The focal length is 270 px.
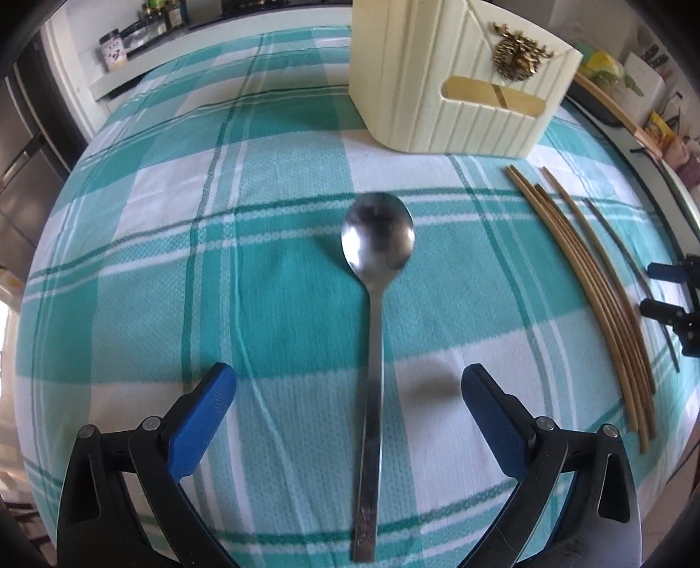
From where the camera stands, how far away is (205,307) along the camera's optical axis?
0.393 feet

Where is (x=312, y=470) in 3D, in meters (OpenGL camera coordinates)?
(-0.015, -0.075, -0.093)

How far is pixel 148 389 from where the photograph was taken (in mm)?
100

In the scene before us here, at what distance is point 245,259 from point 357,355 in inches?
2.92

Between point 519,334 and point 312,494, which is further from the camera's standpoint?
point 519,334

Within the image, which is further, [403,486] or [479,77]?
[479,77]

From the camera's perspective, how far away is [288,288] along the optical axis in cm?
12.6

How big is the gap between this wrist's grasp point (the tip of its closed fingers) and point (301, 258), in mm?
55

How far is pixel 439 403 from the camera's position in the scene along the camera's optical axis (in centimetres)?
10.6

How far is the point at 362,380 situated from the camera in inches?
4.35

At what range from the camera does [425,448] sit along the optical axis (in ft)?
0.321

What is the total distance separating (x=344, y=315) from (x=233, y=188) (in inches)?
4.30

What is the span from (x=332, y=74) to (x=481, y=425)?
13.28 inches

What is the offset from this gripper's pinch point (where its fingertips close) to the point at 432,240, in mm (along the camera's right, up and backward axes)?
(46, 61, -11)

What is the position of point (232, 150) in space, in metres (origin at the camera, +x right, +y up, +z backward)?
(-0.086, 0.104, -0.170)

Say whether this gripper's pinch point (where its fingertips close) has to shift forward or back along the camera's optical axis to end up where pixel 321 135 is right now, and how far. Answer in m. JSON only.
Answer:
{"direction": "forward", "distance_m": 0.047}

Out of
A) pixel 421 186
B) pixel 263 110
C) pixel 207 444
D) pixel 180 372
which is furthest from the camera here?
pixel 263 110

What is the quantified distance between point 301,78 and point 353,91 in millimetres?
86

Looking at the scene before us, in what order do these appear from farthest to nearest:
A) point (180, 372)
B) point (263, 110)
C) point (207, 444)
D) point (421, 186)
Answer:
1. point (263, 110)
2. point (421, 186)
3. point (180, 372)
4. point (207, 444)

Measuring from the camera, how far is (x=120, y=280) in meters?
0.123

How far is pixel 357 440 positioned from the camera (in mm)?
99

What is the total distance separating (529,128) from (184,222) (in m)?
0.259

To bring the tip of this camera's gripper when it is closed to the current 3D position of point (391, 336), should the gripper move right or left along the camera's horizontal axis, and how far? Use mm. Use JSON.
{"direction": "right", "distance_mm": 20}

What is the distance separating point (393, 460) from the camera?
0.096 m

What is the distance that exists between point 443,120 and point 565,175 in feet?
0.529

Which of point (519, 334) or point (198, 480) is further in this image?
point (519, 334)

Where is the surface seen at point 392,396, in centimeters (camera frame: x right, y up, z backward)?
(1.9, -4.6, -10.8)
